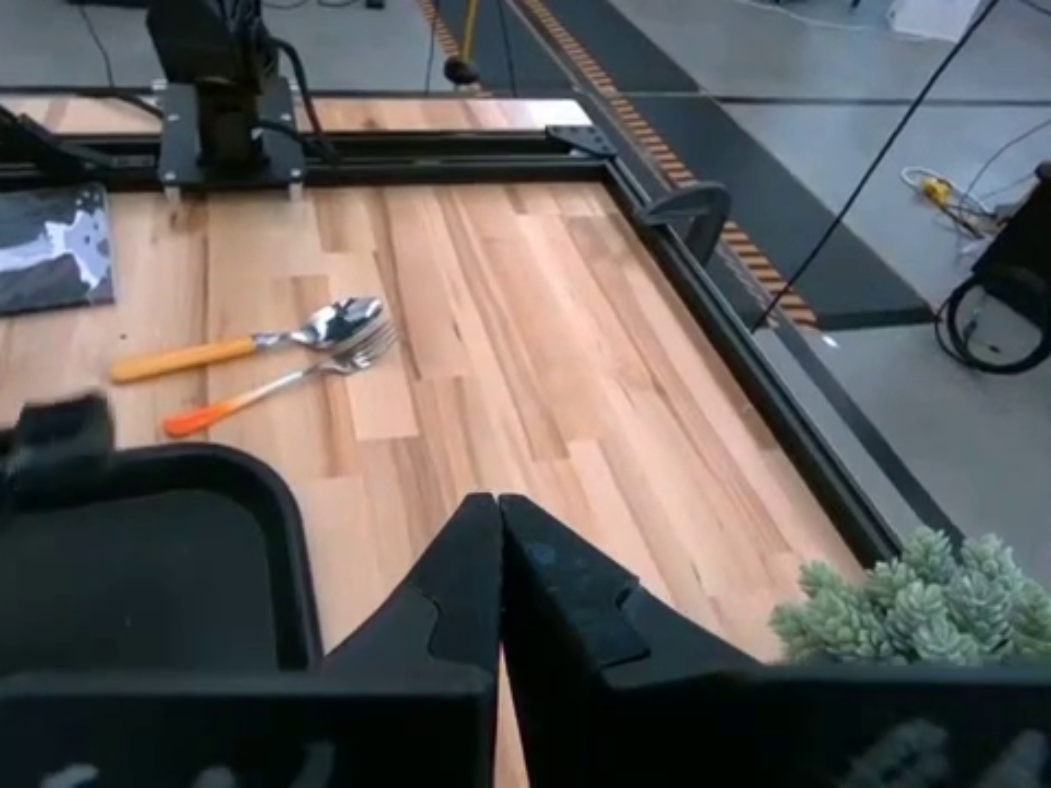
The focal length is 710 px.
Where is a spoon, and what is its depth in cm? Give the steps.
Location: (340, 325)
Opposite edges: (127, 382), (381, 312)
Size in the image = √((381 − 127)² + (382 − 312)²) = 263 px
Actual size ≈ 18.0 cm
Depth = focal length × actual size ÷ size in the image = 710 × 18.0 ÷ 263 = 48.6 cm
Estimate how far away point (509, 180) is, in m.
0.700
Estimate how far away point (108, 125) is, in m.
0.684
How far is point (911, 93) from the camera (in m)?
3.220
